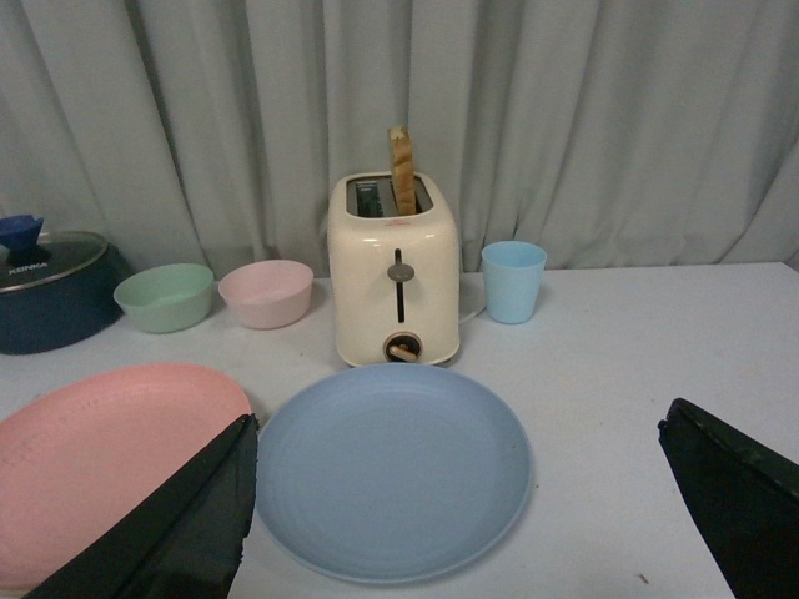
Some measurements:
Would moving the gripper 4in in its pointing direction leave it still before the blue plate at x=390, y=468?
yes
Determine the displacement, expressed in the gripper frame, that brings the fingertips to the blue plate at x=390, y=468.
0.017m to the left, 0.260m down, 0.219m forward
